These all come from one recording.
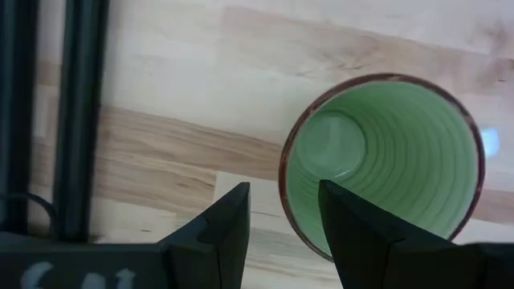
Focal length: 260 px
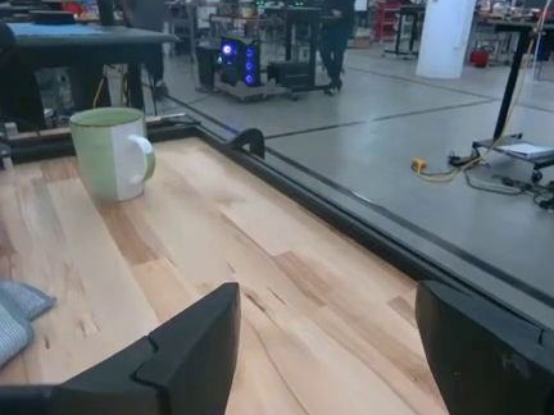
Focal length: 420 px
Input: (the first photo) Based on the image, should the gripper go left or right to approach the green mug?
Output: right
